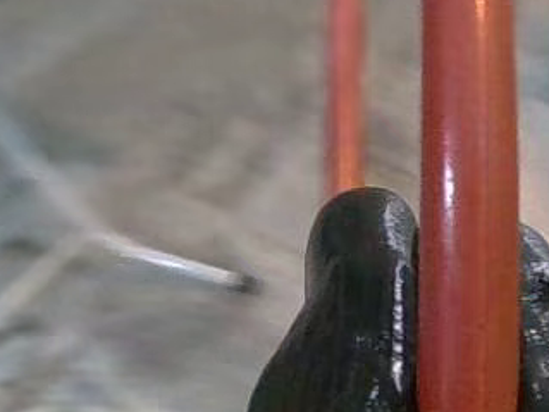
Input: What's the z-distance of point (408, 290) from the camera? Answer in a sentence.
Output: Its depth is about 2.7 in.
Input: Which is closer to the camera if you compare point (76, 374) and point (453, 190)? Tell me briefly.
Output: Going with point (453, 190).
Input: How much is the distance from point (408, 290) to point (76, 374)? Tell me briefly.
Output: Close to 40.4 in.
